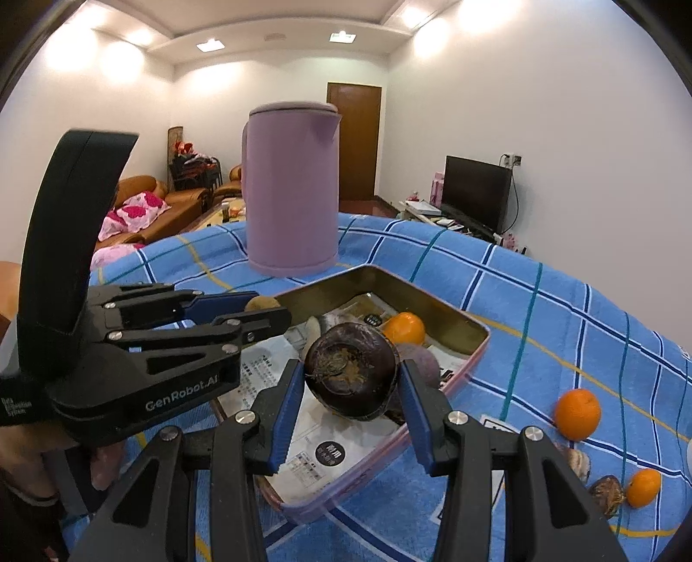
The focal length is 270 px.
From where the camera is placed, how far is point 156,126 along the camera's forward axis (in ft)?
8.391

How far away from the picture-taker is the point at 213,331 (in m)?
0.112

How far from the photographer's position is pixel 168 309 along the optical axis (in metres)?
0.135

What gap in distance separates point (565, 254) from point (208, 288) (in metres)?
1.578

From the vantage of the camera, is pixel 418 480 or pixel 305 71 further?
pixel 305 71

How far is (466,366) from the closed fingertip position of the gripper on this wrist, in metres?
0.088

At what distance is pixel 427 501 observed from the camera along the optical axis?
0.121 meters

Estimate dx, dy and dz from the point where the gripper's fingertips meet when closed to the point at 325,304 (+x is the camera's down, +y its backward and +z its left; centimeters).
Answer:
(-3.0, -13.8, 2.4)

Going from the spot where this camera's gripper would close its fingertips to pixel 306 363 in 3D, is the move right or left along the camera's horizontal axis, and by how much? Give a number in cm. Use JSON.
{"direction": "left", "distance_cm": 2.1}

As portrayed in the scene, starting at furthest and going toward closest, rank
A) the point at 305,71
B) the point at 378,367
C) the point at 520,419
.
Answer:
1. the point at 305,71
2. the point at 520,419
3. the point at 378,367

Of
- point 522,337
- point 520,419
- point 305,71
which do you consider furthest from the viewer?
point 305,71

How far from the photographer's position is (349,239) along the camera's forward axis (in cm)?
42.6

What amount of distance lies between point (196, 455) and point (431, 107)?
3111 millimetres

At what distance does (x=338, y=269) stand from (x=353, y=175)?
4.144m

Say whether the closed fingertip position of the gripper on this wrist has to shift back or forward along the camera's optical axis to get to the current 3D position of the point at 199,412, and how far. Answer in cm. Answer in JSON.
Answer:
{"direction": "forward", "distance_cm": 3.3}

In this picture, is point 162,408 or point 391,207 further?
point 391,207

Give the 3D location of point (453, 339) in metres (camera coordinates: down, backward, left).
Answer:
(0.038, -0.230, -0.095)

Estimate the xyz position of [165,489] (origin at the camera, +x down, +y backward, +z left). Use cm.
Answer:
(4.8, -4.1, 4.6)

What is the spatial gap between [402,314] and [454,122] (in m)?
2.497

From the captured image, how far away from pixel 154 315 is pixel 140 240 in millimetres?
2195

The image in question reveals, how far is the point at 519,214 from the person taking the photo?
1.398 metres

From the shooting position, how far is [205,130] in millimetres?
3142

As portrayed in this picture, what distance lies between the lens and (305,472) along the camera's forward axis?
5.35 inches

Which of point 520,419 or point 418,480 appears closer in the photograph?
point 418,480

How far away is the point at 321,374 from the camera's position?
4.41 inches

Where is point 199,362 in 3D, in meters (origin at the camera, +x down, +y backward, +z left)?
(0.024, -0.086, 0.056)

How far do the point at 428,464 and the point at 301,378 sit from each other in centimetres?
6.6
